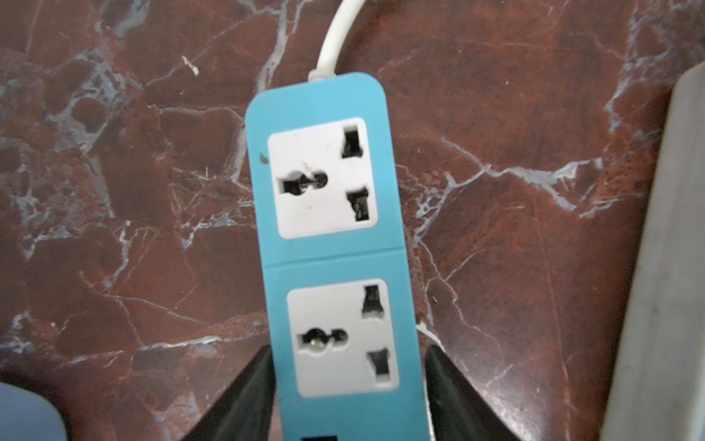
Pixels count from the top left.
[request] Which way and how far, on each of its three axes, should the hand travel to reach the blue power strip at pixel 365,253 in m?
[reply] right 0.006 m, up 0.042 m, forward 0.006 m
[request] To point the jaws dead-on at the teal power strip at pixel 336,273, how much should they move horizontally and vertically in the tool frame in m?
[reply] left 0.004 m, up 0.036 m
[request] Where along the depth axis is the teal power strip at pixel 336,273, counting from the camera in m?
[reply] around 0.082 m
